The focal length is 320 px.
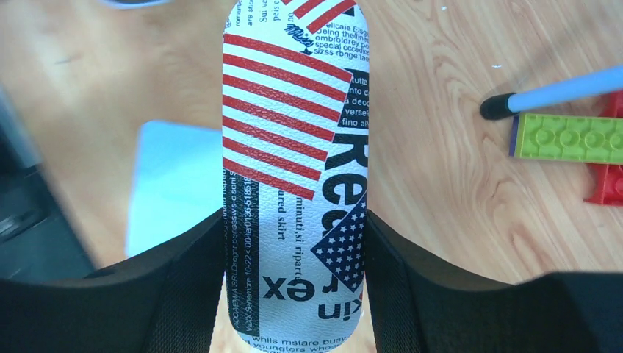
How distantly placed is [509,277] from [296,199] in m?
0.244

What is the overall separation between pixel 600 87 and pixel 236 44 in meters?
0.198

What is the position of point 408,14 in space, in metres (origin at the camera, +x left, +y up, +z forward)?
(-0.083, 0.133, 0.261)

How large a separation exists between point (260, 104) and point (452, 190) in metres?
0.210

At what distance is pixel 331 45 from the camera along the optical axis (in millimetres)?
114

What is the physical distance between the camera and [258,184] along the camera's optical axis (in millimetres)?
119

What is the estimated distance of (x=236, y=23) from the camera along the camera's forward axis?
0.391 feet

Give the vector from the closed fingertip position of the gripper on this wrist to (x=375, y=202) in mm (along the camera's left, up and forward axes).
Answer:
(-65, -5, 128)

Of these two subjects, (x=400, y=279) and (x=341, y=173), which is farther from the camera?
(x=341, y=173)

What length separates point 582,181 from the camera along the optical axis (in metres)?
0.254

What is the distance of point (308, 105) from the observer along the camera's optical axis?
0.114 metres

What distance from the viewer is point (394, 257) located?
0.298ft

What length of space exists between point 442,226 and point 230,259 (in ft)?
0.672

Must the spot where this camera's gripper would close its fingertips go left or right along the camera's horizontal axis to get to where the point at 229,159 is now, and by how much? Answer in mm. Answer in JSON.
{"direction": "left", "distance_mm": 25}

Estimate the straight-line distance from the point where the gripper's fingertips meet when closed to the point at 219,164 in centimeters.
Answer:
16.4

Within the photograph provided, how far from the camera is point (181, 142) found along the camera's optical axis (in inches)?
11.56

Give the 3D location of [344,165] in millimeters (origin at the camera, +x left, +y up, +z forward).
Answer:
(-14, 3, 119)

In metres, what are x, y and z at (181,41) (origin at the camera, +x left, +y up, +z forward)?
(0.116, 0.121, 0.286)

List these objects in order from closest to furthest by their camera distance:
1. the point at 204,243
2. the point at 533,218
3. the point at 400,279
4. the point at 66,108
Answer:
the point at 400,279
the point at 204,243
the point at 533,218
the point at 66,108

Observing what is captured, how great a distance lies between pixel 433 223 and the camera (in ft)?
0.892

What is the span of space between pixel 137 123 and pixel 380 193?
0.771 ft

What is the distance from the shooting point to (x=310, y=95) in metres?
0.114

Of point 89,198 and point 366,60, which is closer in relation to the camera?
point 366,60

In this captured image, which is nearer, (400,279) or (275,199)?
(400,279)

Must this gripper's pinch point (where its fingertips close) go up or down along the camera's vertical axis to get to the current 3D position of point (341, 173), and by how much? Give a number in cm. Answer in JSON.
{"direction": "up", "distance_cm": 2.0}

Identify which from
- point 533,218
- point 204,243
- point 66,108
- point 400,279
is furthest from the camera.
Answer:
point 66,108

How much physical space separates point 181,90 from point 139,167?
0.083m
